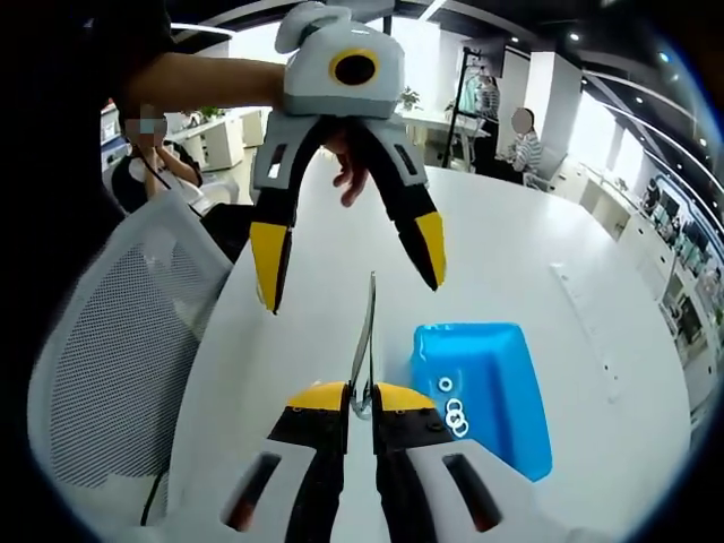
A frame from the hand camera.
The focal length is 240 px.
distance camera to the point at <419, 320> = 11.1 in
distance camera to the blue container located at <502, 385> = 8.3 in
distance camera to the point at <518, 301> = 12.1 in
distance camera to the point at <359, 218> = 17.1 in
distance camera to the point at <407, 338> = 10.3 in
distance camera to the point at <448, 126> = 65.2 in
